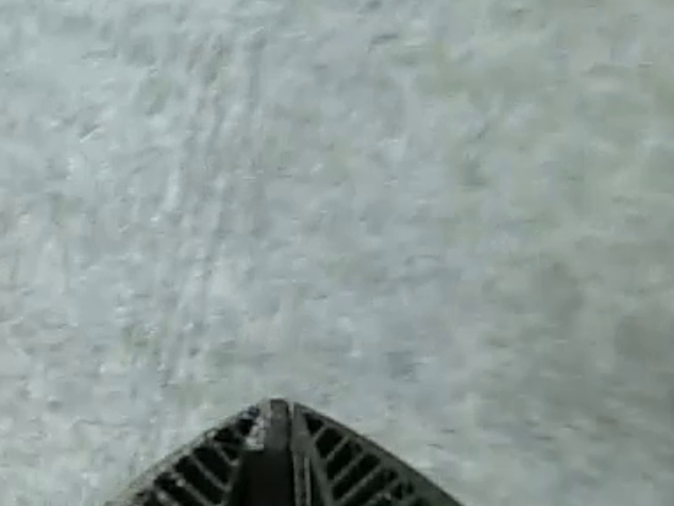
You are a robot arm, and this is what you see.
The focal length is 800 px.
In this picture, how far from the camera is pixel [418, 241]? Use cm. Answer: 26.4 cm
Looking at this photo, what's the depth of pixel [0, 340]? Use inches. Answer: 10.7 in
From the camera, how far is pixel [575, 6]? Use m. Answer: 0.274 m
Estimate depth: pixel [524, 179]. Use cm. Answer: 26.4 cm
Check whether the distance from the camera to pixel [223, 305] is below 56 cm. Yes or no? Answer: yes
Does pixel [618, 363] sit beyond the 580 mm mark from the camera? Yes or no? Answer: no
